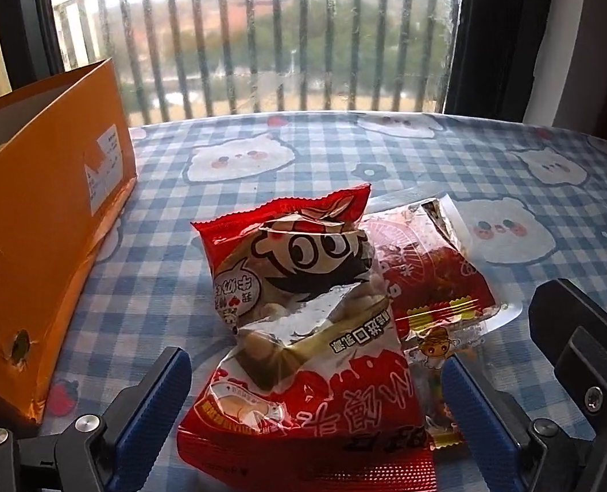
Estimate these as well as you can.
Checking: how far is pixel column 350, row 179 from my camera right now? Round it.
about 0.29 m
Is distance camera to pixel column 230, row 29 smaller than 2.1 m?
yes
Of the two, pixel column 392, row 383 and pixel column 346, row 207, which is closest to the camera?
pixel column 392, row 383
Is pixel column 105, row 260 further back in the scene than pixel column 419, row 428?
yes
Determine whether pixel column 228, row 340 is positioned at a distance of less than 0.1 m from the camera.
no
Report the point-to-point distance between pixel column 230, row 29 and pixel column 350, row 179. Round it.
about 1.81 m
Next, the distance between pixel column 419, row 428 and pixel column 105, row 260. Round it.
about 0.22 m
